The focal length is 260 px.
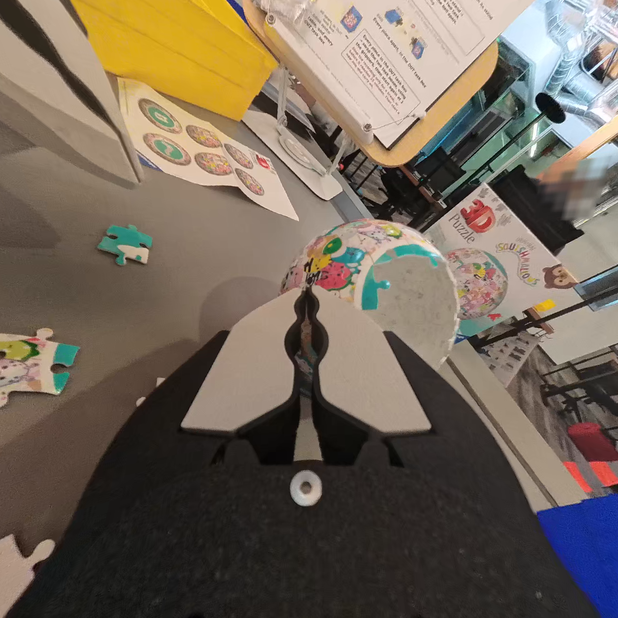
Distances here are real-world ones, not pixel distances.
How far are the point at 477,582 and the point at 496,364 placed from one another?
244.9 centimetres

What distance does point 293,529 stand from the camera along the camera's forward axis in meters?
0.04

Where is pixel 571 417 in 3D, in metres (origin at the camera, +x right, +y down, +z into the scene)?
(3.722, 1.542, 3.681)

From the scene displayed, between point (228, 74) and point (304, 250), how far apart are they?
35.7 centimetres

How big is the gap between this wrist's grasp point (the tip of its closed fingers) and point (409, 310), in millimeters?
60

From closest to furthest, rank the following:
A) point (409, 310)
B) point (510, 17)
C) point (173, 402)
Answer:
point (173, 402) < point (409, 310) < point (510, 17)

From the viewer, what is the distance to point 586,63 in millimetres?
3817

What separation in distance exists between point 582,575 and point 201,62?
2.278 ft

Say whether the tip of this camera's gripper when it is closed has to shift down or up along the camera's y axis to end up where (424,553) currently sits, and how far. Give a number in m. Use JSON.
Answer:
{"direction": "down", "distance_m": 0.049}

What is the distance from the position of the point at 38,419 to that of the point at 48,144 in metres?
0.11

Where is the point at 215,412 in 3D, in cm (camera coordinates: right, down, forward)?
(-2.4, 2.7, 6.7)

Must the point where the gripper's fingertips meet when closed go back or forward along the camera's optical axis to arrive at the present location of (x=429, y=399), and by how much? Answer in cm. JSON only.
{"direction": "back", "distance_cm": 7.3}

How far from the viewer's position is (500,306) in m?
0.41

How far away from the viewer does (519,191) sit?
127.4 centimetres

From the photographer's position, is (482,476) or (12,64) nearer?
(482,476)

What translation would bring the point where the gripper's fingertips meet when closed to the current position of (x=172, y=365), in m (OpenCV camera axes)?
(-0.082, 0.044, 0.015)

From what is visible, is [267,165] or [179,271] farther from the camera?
[267,165]

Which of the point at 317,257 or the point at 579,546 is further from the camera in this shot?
the point at 579,546

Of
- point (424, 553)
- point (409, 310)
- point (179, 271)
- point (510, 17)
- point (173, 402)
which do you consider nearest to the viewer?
point (424, 553)

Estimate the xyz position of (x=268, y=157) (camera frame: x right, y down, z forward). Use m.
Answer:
(-0.069, -0.258, 0.440)

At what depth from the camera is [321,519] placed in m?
0.04

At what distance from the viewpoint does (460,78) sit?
0.38 meters

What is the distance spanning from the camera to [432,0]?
36.4 centimetres

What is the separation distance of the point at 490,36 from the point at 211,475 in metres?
0.60

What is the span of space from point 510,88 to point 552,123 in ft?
3.10

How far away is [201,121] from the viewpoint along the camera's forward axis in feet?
1.15

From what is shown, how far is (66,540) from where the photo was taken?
4.5 centimetres
